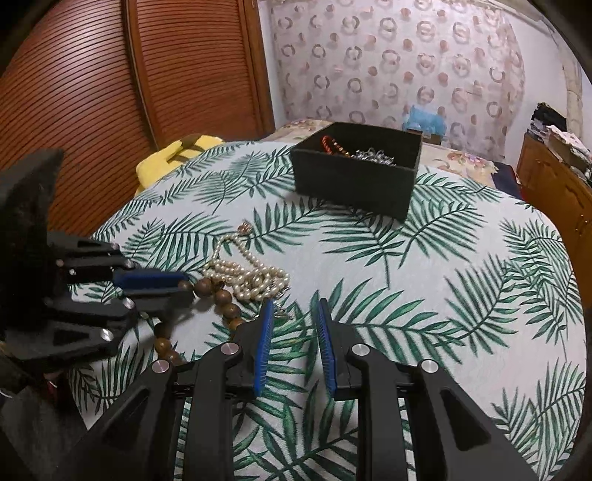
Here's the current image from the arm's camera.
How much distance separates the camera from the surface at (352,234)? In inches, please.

8.0

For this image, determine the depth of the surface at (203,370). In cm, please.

6.5

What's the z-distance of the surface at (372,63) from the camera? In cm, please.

137.7

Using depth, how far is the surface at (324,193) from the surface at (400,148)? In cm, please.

13.5

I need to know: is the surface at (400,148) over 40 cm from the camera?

No

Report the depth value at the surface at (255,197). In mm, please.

269

